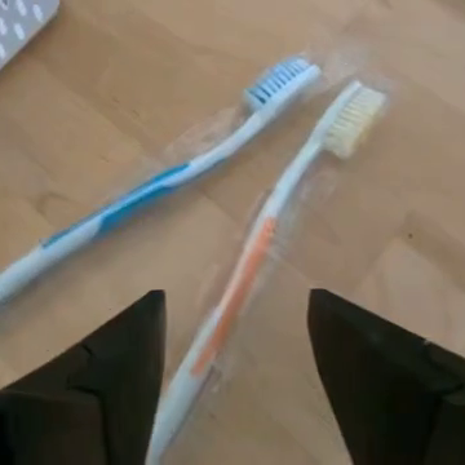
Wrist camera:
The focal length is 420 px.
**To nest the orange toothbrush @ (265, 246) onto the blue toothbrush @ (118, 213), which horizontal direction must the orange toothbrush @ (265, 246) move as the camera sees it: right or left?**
Left

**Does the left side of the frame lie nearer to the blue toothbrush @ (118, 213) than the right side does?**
Yes

